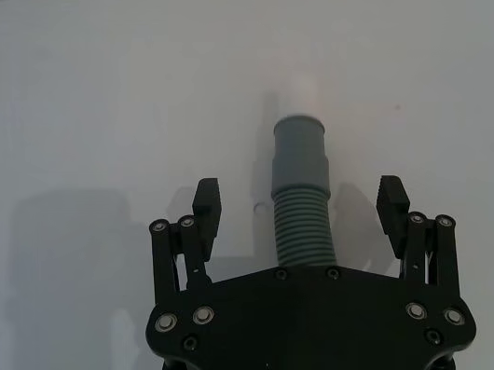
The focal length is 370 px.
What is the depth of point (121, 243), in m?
0.17
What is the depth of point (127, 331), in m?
0.15
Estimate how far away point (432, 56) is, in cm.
20.7
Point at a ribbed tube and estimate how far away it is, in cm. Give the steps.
Position in the image: (302, 227)
Edge pixels: (275, 228), (329, 225)
Size in the image = √((329 − 275)² + (228 − 225)²) = 54 px
True size ≈ 2.2 cm
Distance from the camera = focal length × true size / size in the image = 370 × 2.2 / 54 = 15.1 cm
